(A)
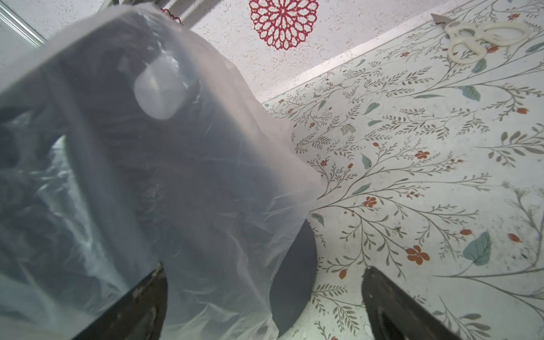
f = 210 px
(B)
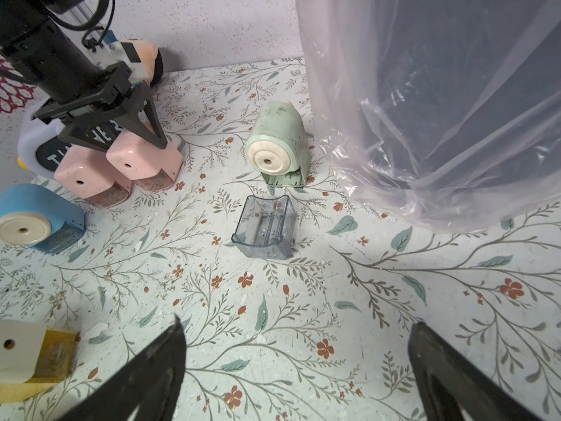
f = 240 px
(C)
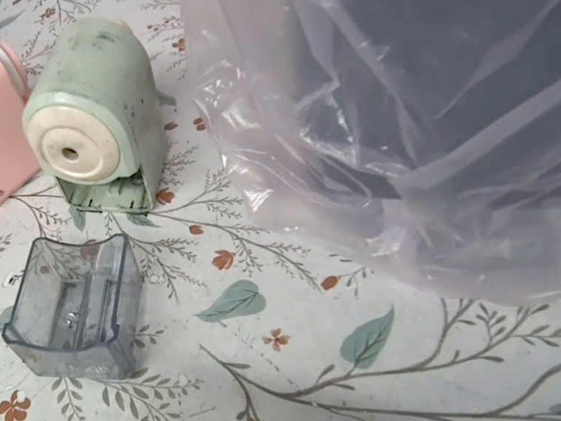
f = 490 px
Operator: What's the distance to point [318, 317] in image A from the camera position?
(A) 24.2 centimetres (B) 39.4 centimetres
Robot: (A)
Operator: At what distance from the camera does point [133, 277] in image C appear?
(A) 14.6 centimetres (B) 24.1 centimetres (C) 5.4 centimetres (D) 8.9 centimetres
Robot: (B)
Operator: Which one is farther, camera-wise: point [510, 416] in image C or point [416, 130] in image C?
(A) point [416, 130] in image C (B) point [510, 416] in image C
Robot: (B)
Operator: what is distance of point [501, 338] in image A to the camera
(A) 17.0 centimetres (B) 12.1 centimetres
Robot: (A)
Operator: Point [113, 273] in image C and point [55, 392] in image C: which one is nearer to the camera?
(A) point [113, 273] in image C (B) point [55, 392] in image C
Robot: (B)
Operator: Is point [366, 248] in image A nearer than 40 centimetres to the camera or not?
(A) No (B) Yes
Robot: (B)
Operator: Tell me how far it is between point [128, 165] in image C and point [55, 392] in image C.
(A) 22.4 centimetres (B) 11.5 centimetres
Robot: (B)
